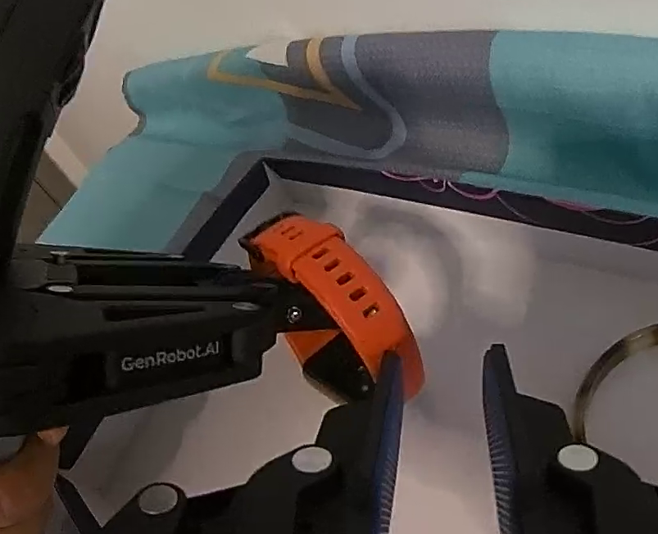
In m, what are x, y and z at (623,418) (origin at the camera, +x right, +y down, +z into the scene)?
(0.082, 0.045, 0.122)

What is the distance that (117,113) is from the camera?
68.7cm

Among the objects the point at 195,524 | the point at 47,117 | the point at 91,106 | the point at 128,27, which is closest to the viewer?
the point at 195,524

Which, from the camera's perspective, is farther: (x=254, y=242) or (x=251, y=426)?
(x=251, y=426)

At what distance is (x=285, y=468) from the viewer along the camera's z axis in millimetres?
80

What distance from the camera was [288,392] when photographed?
0.19 meters

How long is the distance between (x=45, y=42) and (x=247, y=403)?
149 millimetres

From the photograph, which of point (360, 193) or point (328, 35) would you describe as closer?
point (360, 193)

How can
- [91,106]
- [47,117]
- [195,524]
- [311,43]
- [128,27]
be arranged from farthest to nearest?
[91,106]
[128,27]
[311,43]
[47,117]
[195,524]

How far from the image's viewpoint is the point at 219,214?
9.53 inches

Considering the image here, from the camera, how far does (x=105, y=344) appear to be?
9.1 centimetres

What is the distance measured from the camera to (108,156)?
18.62 inches

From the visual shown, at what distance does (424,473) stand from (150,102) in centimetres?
44.3

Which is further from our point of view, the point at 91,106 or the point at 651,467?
the point at 91,106

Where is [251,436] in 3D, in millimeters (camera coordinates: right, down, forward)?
(-32, 65, 186)

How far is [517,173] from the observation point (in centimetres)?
22.9

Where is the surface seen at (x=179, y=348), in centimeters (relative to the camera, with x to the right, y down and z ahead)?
(-3.3, 1.8, 10.5)

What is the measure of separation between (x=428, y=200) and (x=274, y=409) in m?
0.10

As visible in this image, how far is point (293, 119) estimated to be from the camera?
0.34m

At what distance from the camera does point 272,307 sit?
0.13 m

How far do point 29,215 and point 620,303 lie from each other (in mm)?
1475

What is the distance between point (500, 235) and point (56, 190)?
4.670 ft
